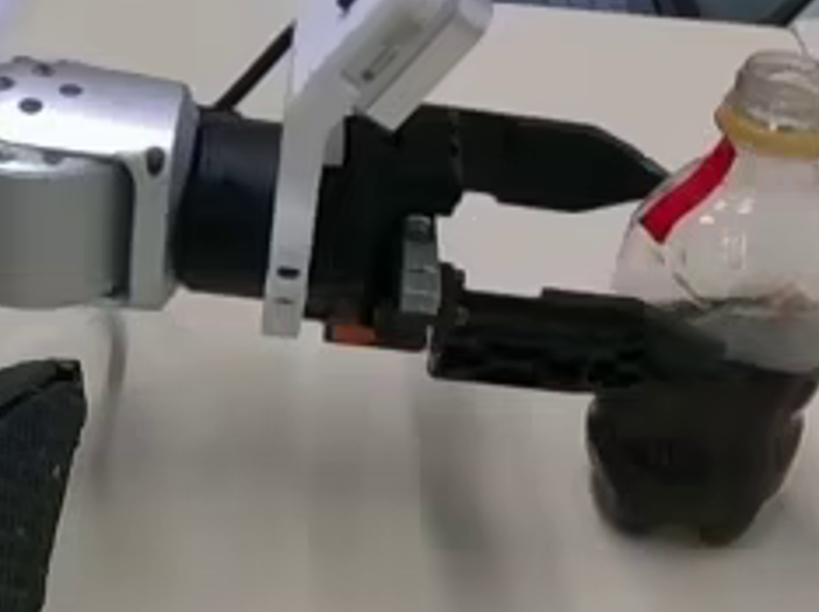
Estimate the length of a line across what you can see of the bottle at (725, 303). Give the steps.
Physical span ≈ 13.1 cm
Edges: (654, 532), (802, 58)
Span in pixels = √((802 - 654)² + (532 - 58)²) = 497 px
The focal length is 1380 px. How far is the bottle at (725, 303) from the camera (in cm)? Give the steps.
Depth = focal length · physical span / span in pixels = 1380 · 13.1 / 497 = 36.4 cm
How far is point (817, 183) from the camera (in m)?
0.35
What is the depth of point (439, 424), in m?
0.40
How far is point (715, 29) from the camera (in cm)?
62.8
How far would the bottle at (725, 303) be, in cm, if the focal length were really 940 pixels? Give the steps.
Depth = focal length · physical span / span in pixels = 940 · 13.1 / 497 = 24.8 cm
